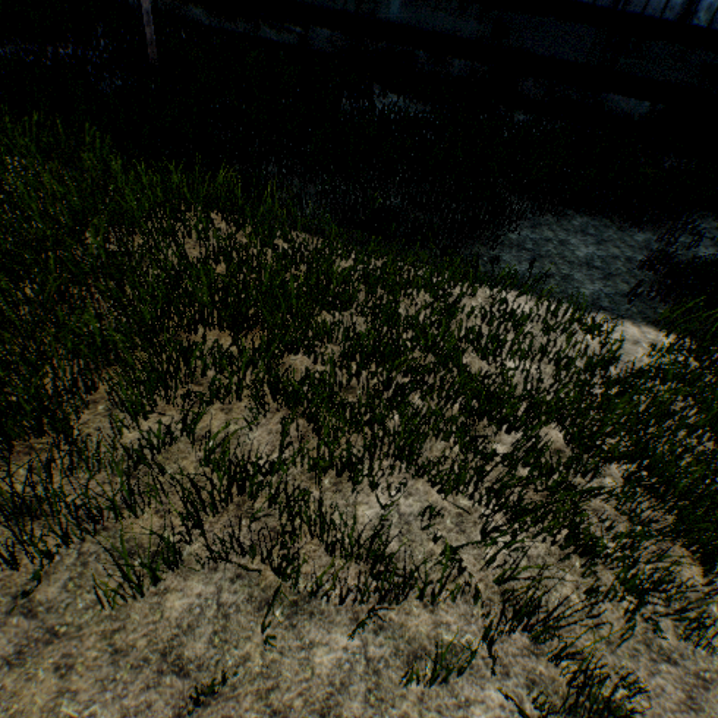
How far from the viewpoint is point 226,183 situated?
5839 mm

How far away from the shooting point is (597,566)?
11.8 feet

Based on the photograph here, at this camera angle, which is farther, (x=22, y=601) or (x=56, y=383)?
(x=56, y=383)

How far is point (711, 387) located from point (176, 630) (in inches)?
206

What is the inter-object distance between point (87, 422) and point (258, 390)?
1396 millimetres

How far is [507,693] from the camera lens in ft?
9.18

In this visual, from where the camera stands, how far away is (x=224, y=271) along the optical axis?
5.46 m

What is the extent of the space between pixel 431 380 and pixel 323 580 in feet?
7.21

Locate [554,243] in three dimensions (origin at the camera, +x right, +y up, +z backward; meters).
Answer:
(2.93, 1.73, -7.05)

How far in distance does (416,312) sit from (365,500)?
2.15 meters

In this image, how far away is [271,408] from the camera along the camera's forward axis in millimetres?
4187

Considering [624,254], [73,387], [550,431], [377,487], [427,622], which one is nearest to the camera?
[427,622]

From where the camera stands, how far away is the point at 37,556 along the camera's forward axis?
308cm

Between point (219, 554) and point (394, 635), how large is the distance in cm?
127

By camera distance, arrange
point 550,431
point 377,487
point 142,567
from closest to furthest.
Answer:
point 142,567, point 377,487, point 550,431

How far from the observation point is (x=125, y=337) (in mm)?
4106

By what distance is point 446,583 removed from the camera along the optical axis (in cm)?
305

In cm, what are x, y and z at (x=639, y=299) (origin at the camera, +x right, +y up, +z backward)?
(375, 80, -630)

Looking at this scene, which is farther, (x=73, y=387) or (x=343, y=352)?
(x=343, y=352)

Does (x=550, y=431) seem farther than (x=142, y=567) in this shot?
Yes

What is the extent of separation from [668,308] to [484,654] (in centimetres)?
517

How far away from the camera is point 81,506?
10.4 feet

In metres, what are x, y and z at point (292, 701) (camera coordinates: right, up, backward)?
(-0.39, -1.98, -2.75)
